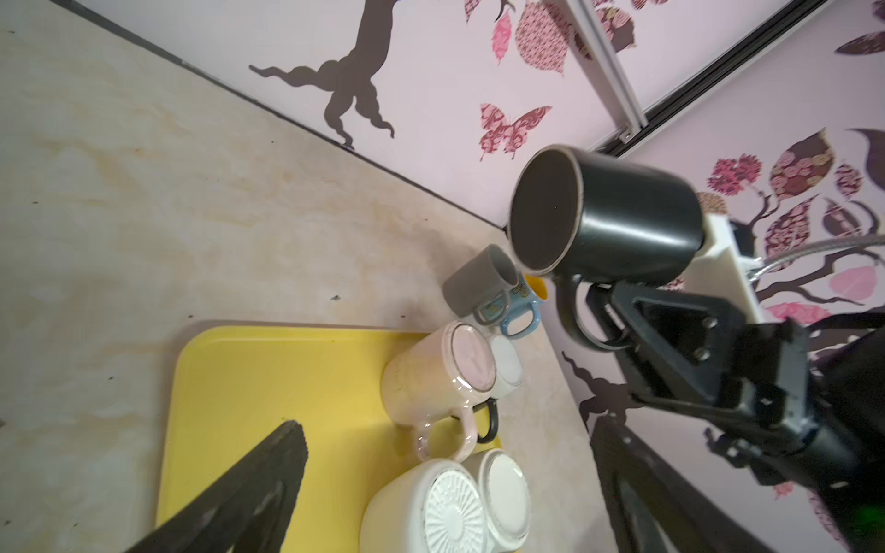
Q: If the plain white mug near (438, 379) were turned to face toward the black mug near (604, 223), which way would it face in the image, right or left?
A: right
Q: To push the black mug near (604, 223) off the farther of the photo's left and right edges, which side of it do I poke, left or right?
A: right
